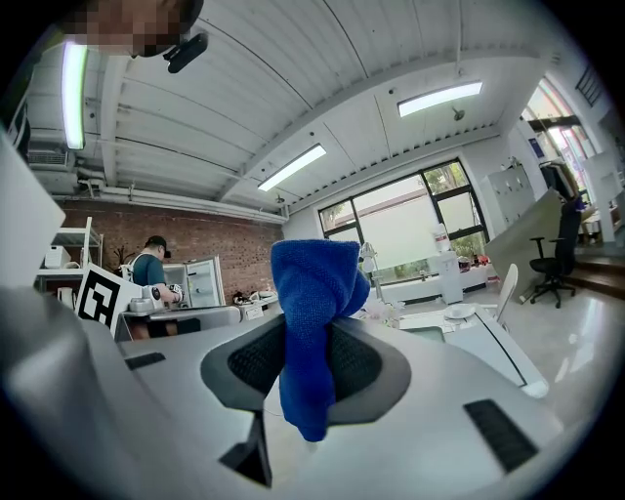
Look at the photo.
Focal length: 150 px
The distance from the camera to point (341, 172) is 2.88 metres.
The scene depth at point (339, 229) is 3.62 metres.
Measured from the camera, point (276, 123) is 1.50 metres away.
Taking depth into account, point (248, 196) and point (341, 172) are 2.06 metres apart.
From the lens, point (201, 202) is about 2.12 metres away.
The real-world distance between point (416, 310) and point (201, 202) is approximately 4.13 metres.
The vector from point (339, 229) to point (276, 123) has a length of 2.65 metres.
